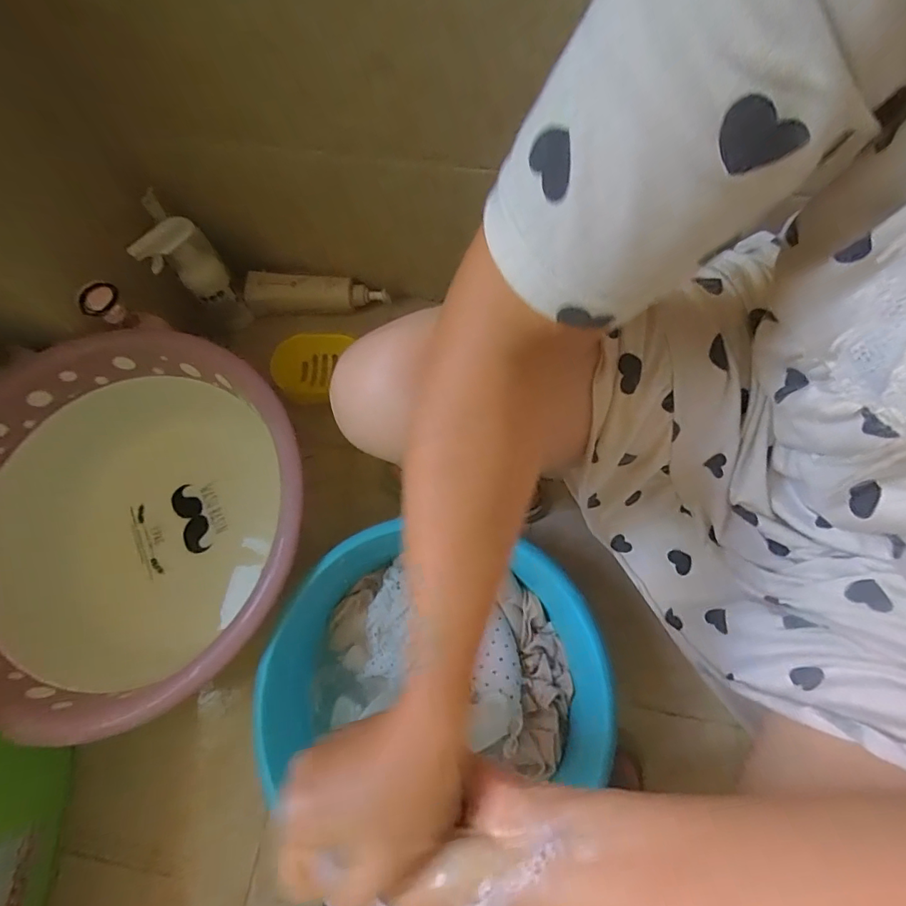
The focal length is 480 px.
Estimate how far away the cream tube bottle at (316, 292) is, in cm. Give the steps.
Edge pixels: (243, 292), (387, 292)
Actual span ≈ 26.3 cm
Apparent span = 387 - 243 = 144 px
Distance from the camera = focal length · actual span / apparent span = 480 · 26.3 / 144 = 87.7 cm
